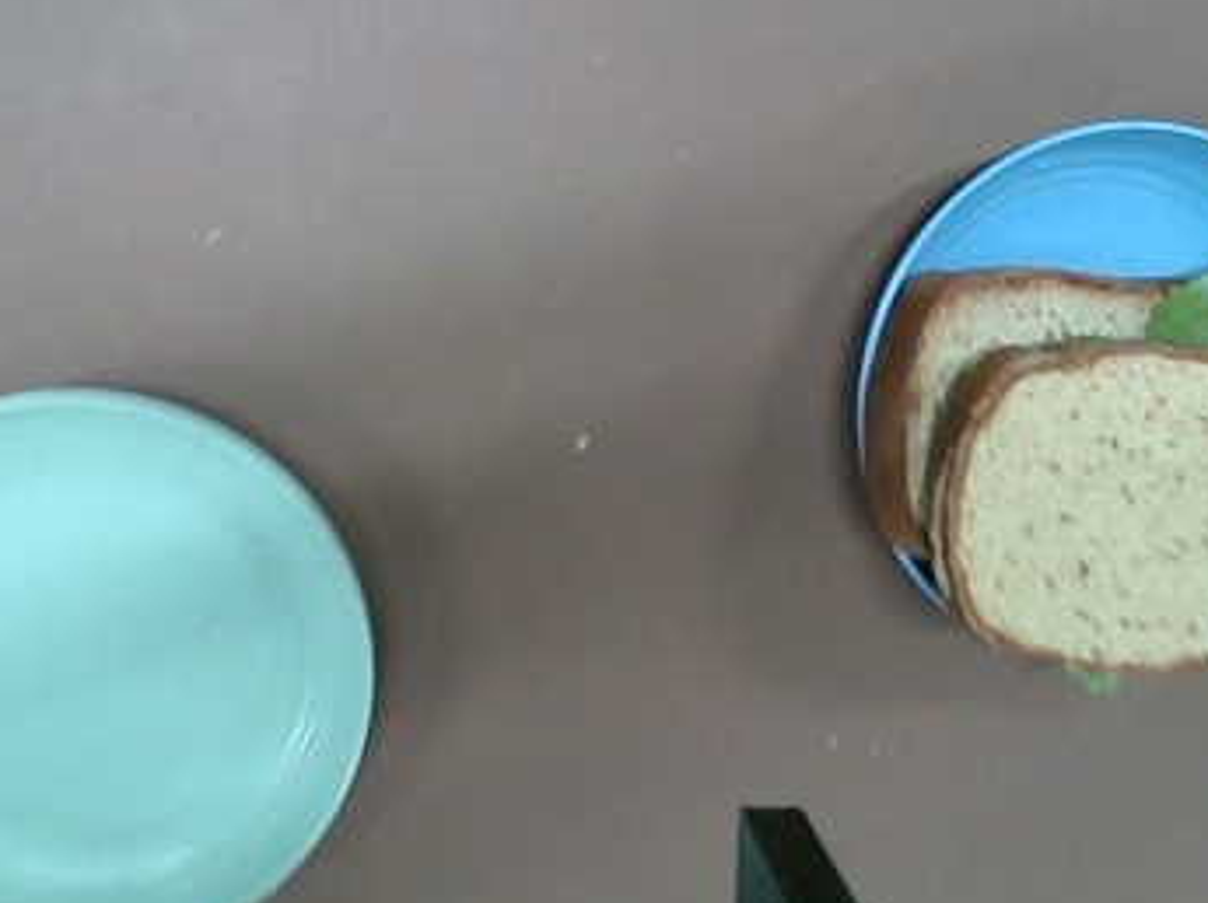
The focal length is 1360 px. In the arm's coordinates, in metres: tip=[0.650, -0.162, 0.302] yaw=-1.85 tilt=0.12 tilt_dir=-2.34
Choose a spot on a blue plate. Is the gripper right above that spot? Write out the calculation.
Blue plate: at (1122, 201)
Going straight down, the gripper lands at: (303, 376)
Offset right in the image ≈ 0.300 m
Offset up in the image ≈ 0.052 m
Image right, in the arm's axes = (cos(yaw), sin(yaw)) = (cos(-1.85), sin(-1.85)) = (-0.276, -0.961)
Image up, in the arm's axes = (-sin(yaw), cos(yaw)) = (0.961, -0.276)
Move = offset right * image right + offset up * image up = 0.300 * (-0.276, -0.961) + 0.052 * (0.961, -0.276) = (-0.033, -0.303) m
Target = tip + move = (0.650, -0.162) + (-0.033, -0.303) = (0.617, -0.465) m
Distance to move = sqrt((-0.033)^2 + (-0.303)^2) = 0.305 m
Lined up (within 0.02 m)? 0.305 >= 0.02, so no
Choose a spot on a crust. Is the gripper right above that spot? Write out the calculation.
Crust: at (996, 369)
Going straight down, the gripper lands at: (303, 376)
Offset right in the image ≈ 0.222 m
Offset up in the image ≈ 0.002 m
Image right, in the arm's axes = (cos(yaw), sin(yaw)) = (cos(-1.85), sin(-1.85)) = (-0.276, -0.961)
Image up, in the arm's axes = (-sin(yaw), cos(yaw)) = (0.961, -0.276)
Move = offset right * image right + offset up * image up = 0.222 * (-0.276, -0.961) + 0.002 * (0.961, -0.276) = (-0.059, -0.214) m
Target = tip + move = (0.650, -0.162) + (-0.059, -0.214) = (0.591, -0.376) m
Distance to move = sqrt((-0.059)^2 + (-0.214)^2) = 0.222 m
Lined up (within 0.02 m)? 0.222 >= 0.02, so no
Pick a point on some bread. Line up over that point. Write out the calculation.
Bread: at (1143, 502)
Going straight down, the gripper lands at: (303, 376)
Offset right in the image ≈ 0.273 m
Offset up in the image ≈ -0.044 m
Image right, in the arm's axes = (cos(yaw), sin(yaw)) = (cos(-1.85), sin(-1.85)) = (-0.276, -0.961)
Image up, in the arm's axes = (-sin(yaw), cos(yaw)) = (0.961, -0.276)
Move = offset right * image right + offset up * image up = 0.273 * (-0.276, -0.961) + (-0.044) * (0.961, -0.276) = (-0.118, -0.250) m
Target = tip + move = (0.650, -0.162) + (-0.118, -0.250) = (0.532, -0.412) m
Distance to move = sqrt((-0.118)^2 + (-0.250)^2) = 0.276 m
Lined up to begin with (within 0.02 m)? 0.276 >= 0.02, so no
